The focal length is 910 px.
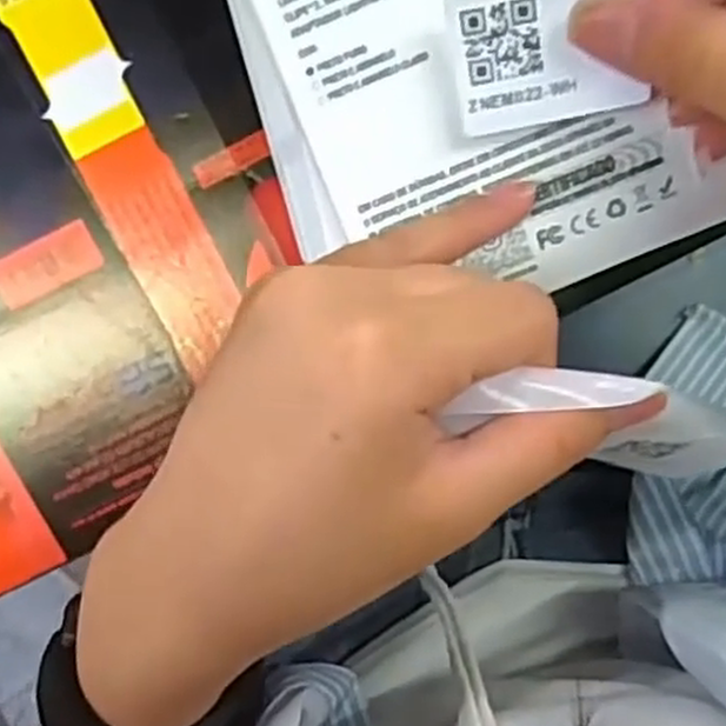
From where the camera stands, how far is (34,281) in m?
0.261

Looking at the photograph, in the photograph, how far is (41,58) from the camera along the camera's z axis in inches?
10.07

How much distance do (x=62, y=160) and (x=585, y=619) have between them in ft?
0.742

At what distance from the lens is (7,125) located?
0.846 feet

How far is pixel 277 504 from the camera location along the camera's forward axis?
171 millimetres

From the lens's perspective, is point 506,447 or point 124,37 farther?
point 124,37

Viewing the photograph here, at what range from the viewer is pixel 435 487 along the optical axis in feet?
0.579

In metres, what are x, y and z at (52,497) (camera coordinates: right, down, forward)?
(-0.092, 0.041, 0.267)

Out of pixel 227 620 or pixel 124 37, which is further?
pixel 124 37

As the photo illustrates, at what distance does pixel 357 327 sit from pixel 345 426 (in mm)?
18

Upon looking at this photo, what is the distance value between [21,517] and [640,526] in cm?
22.3

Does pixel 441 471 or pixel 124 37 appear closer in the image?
pixel 441 471

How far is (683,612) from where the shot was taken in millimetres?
249

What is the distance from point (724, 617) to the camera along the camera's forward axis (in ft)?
0.798

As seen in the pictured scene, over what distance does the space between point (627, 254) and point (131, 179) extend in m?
0.137

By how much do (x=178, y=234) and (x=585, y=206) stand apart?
114 millimetres

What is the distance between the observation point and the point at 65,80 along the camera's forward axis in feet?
0.841

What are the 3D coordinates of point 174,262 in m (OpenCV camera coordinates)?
(-0.054, -0.028, 0.263)

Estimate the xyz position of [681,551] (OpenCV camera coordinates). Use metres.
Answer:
(0.118, 0.071, 0.330)

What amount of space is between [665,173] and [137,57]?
0.475 feet

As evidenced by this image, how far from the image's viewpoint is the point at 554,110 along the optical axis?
0.654 ft
